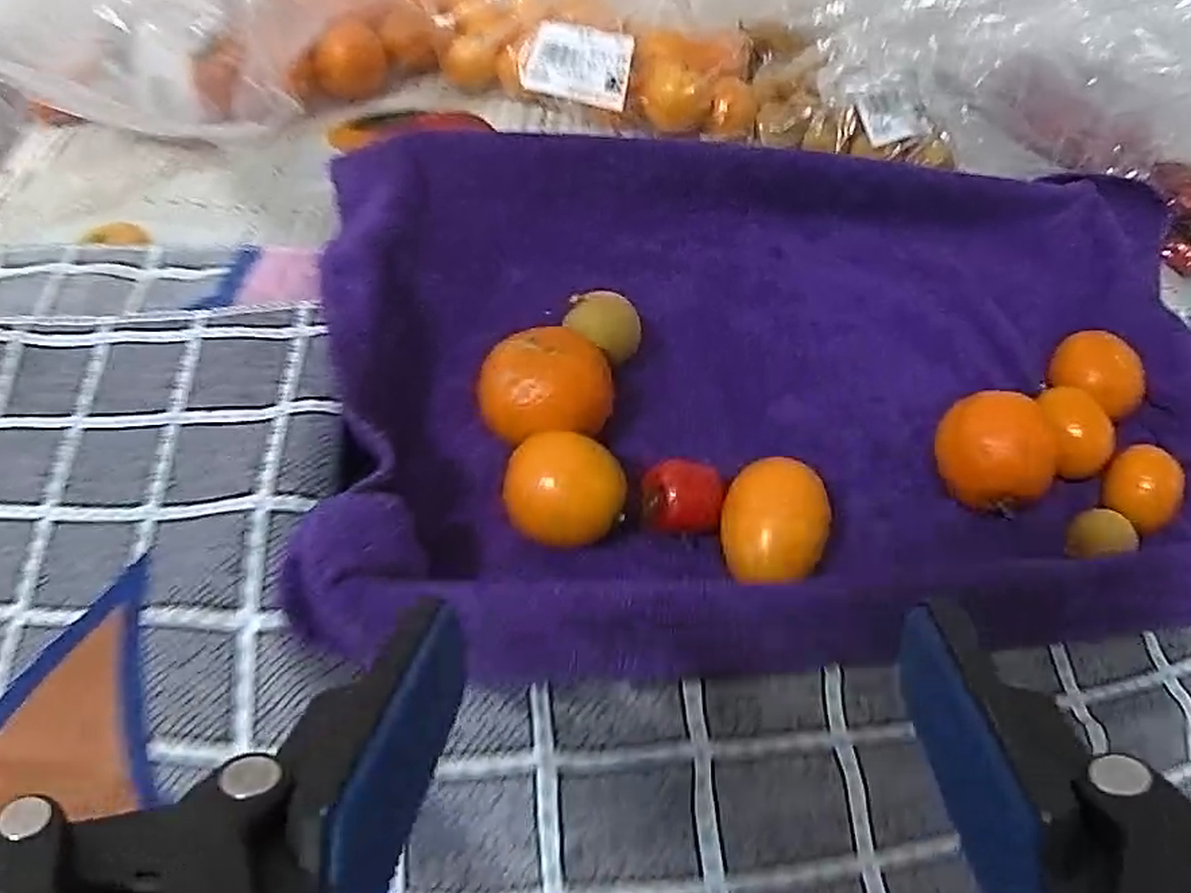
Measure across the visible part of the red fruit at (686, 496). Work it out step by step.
Actual span ≈ 2.5 cm
Edges: (640, 496), (723, 496)
Span in pixels = 723 − 640 = 83 px
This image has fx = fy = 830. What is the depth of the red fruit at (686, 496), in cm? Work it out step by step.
Distance = focal length × actual span / span in pixels = 830 × 2.5 / 83 = 25.0 cm
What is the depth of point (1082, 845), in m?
0.064
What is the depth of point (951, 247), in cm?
37.1
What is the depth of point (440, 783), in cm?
19.3
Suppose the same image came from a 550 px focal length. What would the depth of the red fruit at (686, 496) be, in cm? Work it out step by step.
Distance = focal length × actual span / span in pixels = 550 × 2.5 / 83 = 16.6 cm
